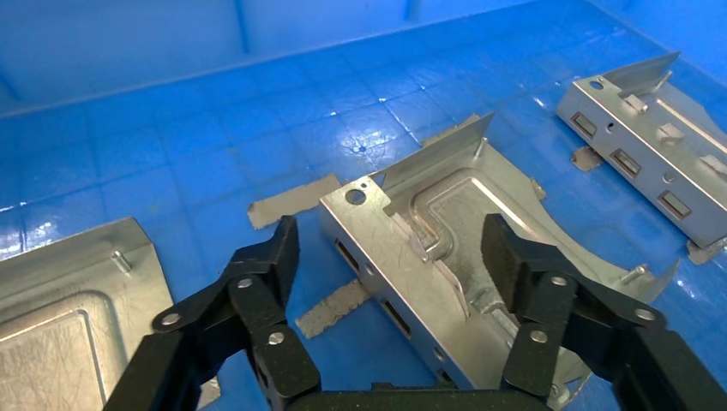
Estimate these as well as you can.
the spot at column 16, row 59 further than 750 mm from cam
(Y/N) N.
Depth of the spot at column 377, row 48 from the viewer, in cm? 48.8 cm.
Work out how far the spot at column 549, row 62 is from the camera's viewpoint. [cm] 50.5 cm.
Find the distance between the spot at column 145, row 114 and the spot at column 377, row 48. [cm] 28.9 cm.
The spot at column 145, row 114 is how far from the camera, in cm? 38.3 cm.
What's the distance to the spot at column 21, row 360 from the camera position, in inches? 9.6 in.
